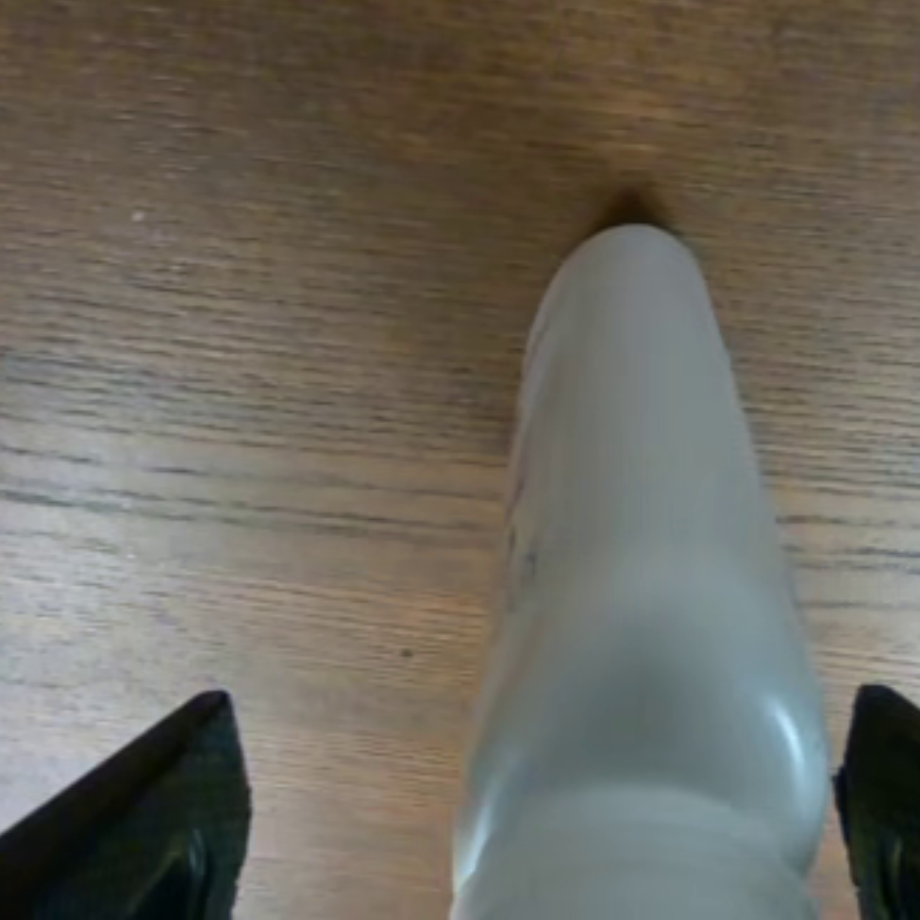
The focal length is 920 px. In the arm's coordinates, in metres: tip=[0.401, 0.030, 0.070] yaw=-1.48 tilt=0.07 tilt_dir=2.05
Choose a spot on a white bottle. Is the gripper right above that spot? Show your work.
White bottle: at (646, 765)
Going straight down, the gripper lands at: (578, 392)
Error right in the picture ≈ 0.010 m
Error up in the picture ≈ 0.018 m (measured in the arm's xy plane; from this camera angle, the point appears below the landing spot)
Picture right, in the arm's axes = (cos(yaw), sin(yaw)) = (cos(-1.48), sin(-1.48)) = (0.091, -0.996)
Picture up, in the arm's axes = (-sin(yaw), cos(yaw)) = (0.996, 0.091)
Move = error right · picture right + error up · picture up = 0.010 · (0.091, -0.996) + 0.018 · (0.996, 0.091) = (0.019, -0.008) m
Target = tip + move = (0.401, 0.030) + (0.019, -0.008) = (0.420, 0.022) m
Distance to move = √(0.019² + (-0.008)²) = 0.021 m
Lined up (within 0.02 m)? 0.021 ≥ 0.02, so no
